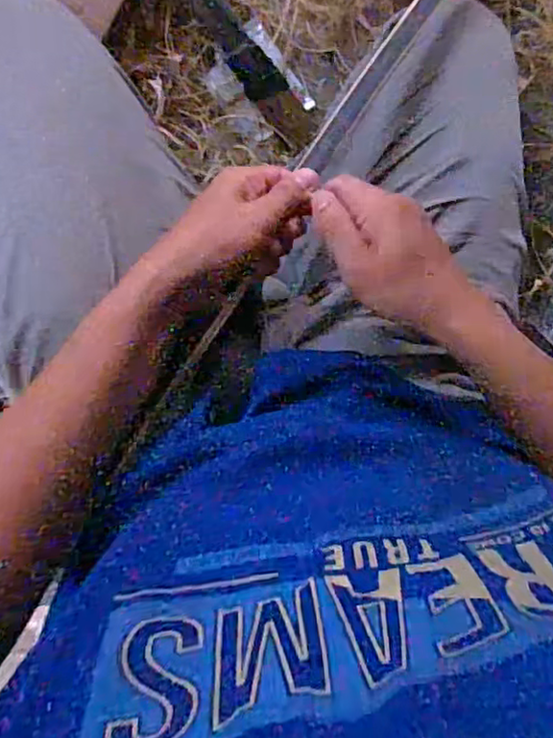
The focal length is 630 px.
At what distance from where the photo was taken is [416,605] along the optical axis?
29.8 cm

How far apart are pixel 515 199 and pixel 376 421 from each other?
24.6cm

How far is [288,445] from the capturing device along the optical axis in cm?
40.4

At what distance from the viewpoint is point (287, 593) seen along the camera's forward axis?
0.320m

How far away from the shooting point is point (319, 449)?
1.319ft

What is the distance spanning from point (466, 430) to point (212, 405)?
0.524 feet

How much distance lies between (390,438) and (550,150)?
1.466 feet

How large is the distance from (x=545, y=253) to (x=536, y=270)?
2.3cm

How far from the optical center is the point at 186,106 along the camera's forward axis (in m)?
0.612

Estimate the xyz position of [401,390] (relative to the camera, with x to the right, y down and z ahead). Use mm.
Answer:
(87, 11, 428)

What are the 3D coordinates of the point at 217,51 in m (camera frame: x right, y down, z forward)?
(-0.061, -0.328, 0.604)

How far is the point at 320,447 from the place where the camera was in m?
0.403

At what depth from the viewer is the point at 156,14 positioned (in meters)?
0.564

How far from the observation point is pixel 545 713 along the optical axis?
9.95 inches

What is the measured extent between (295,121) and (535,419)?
0.400m

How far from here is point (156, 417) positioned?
0.397 metres

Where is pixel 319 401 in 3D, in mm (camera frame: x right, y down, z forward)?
(32, 16, 426)

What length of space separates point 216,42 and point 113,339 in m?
0.374
